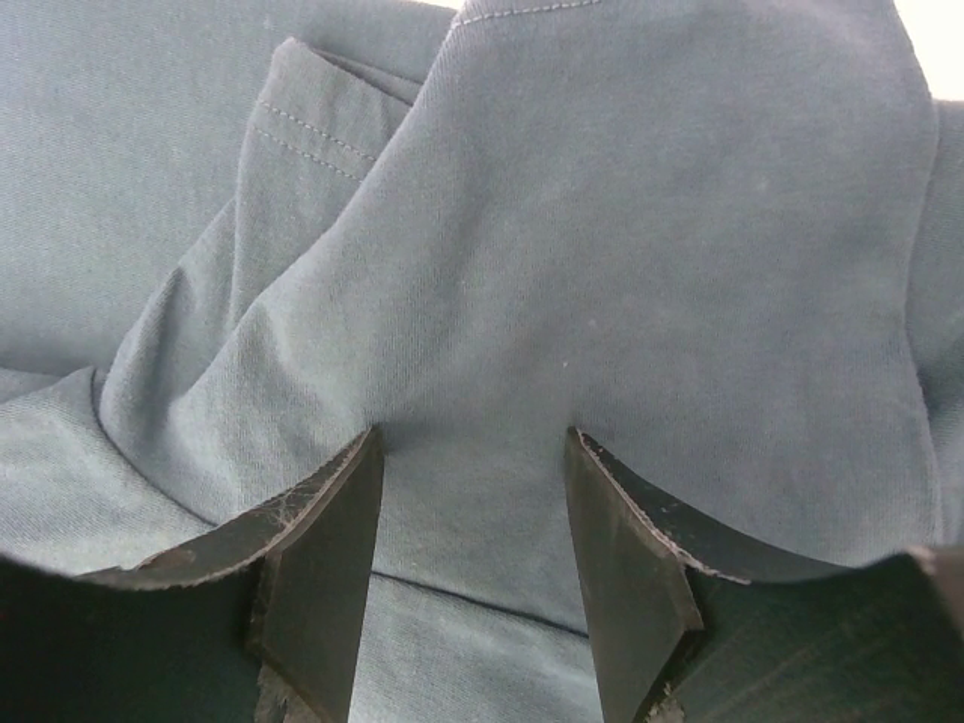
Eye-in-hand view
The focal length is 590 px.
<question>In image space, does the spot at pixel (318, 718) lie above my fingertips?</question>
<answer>No.</answer>
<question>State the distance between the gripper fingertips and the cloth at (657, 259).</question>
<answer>That's about 6.3 cm.</answer>
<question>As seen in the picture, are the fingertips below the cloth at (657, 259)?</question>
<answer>Yes.</answer>
